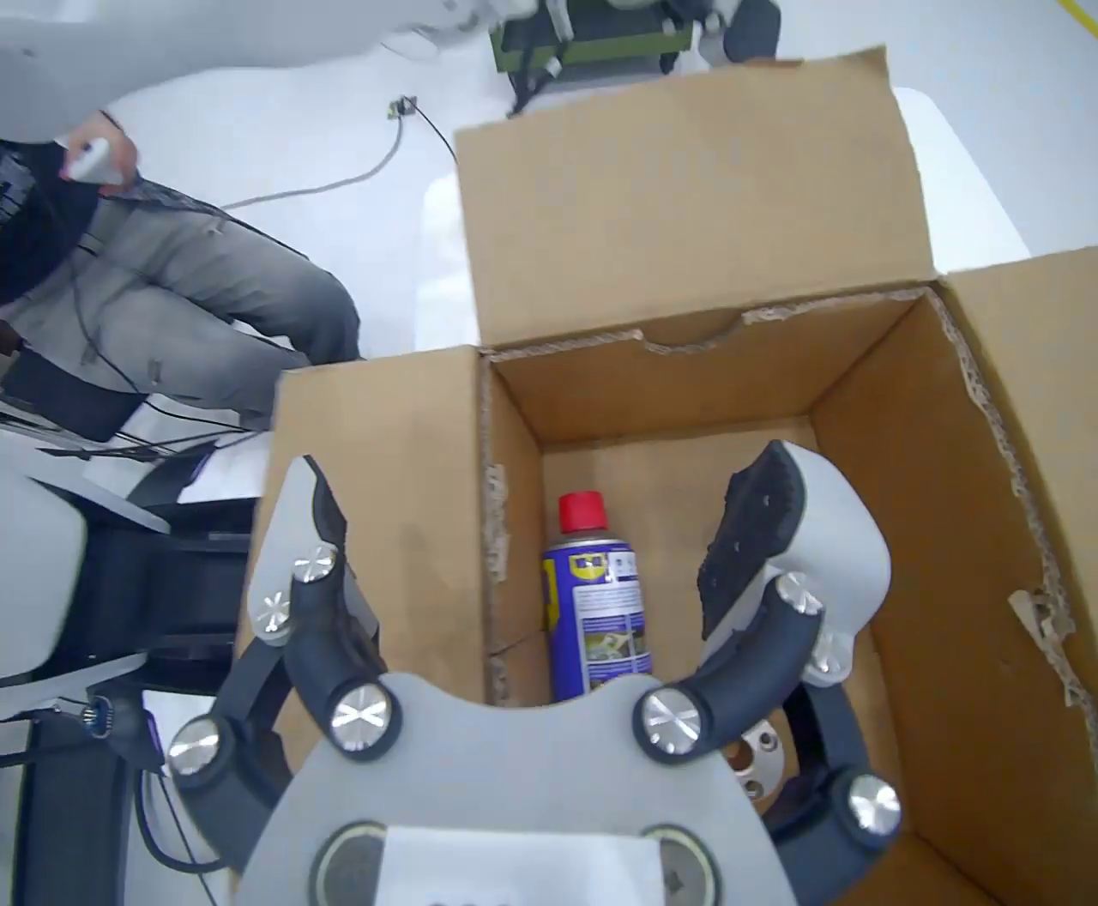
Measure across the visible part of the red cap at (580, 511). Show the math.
Real span: about 3.2 cm
Edges: (559, 514), (604, 509)
Span in the image = sqrt((604 - 559)^2 + (514 - 509)^2) = 45 px
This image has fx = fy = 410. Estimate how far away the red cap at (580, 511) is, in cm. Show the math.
Distance from the camera = focal length * real span / span in the image = 410 * 3.2 / 45 = 29.2 cm
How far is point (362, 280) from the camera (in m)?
1.284
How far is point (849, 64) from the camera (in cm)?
18.3
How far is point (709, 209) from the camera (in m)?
0.199
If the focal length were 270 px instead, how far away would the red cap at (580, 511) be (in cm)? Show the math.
Distance from the camera = focal length * real span / span in the image = 270 * 3.2 / 45 = 19.2 cm
